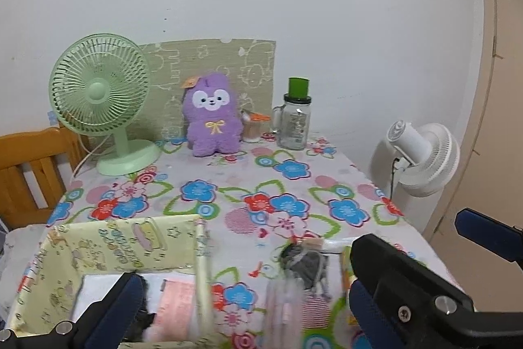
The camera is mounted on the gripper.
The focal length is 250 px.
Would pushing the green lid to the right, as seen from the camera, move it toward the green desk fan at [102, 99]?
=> no
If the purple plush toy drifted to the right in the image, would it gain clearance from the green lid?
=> no
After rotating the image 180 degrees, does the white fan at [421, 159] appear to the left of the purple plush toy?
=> yes
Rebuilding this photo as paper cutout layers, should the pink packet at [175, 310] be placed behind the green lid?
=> no
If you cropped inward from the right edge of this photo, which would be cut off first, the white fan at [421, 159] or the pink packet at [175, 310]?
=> the white fan
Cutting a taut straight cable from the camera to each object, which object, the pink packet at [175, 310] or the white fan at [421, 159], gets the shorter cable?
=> the pink packet
